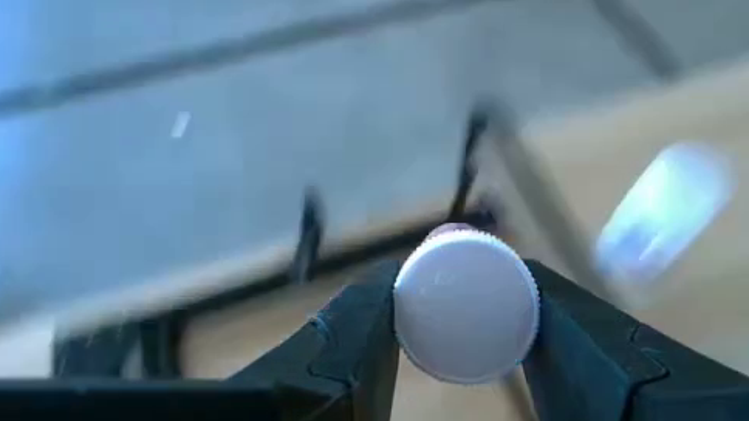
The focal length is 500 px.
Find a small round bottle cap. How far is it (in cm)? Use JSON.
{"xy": [466, 287], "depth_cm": 9.3}
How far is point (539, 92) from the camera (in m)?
1.616
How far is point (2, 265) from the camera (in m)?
1.296
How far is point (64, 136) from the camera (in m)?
1.517
